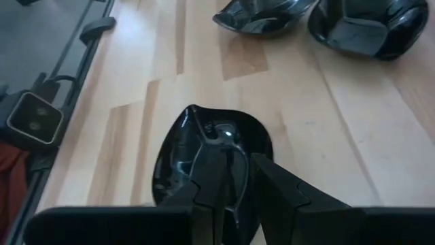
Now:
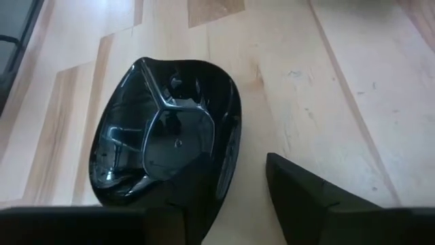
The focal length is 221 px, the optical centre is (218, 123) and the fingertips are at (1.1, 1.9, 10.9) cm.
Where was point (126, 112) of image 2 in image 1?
[184, 148]
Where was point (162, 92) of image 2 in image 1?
[210, 134]
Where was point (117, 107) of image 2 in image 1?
[182, 146]
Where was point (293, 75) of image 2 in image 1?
[309, 124]
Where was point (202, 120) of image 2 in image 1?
[241, 156]
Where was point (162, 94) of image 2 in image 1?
[210, 135]
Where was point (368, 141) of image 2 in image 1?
[368, 179]
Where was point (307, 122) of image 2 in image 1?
[320, 161]
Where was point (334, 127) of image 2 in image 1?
[341, 166]
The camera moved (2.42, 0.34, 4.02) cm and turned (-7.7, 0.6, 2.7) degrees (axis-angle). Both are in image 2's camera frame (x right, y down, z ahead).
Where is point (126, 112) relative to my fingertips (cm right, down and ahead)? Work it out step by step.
In image 1: (184, 148)
Lens distortion: small
Without the rotation = (184, 148) rotated by (7.7, -0.6, -2.7) degrees = (182, 120)
Shift in x = 182 - 126 = 56 px
Pixels from centre = 182 - 218 = -36 px
Depth = (focal length × move right - pixels from centre × move ahead) / shift = (221 × 2.42 - (-36) × 4.02) / 56 = (534.82 - (-144.72)) / 56 = 679.54 / 56 = 12.1 cm
Right of the camera = (x - centre x) × depth / focal length = (126 - 218) × 12.1 / 221 = -5.0 cm
Down from the camera = (y - centre y) × depth / focal length = (112 - 123) × 12.1 / 221 = -0.6 cm
From the fingertips = (right, down, depth) - fingertips = (-5.0, -0.6, 12.1) - (1.1, 1.9, 10.9) = (-6.1, -2.5, 1.2) cm
If I closed now, would that point be between the fingertips? no
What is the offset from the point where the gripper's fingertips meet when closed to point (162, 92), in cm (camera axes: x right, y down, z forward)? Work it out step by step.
In image 1: (210, 134)
Lens distortion: small
Without the rotation = (210, 134) rotated by (7.7, -0.6, -2.7) degrees = (207, 105)
Shift in x = 207 - 162 = 45 px
Pixels from centre = 207 - 218 = -11 px
Depth = (focal length × move right - pixels from centre × move ahead) / shift = (221 × 2.42 - (-11) × 4.02) / 45 = (534.82 - (-44.22)) / 45 = 579.04 / 45 = 12.9 cm
Right of the camera = (x - centre x) × depth / focal length = (162 - 218) × 12.9 / 221 = -3.3 cm
Down from the camera = (y - centre y) × depth / focal length = (92 - 123) × 12.9 / 221 = -1.8 cm
From the fingertips = (right, down, depth) - fingertips = (-3.3, -1.8, 12.9) - (1.1, 1.9, 10.9) = (-4.4, -3.7, 2.0) cm
If I closed now, would that point be between the fingertips? no
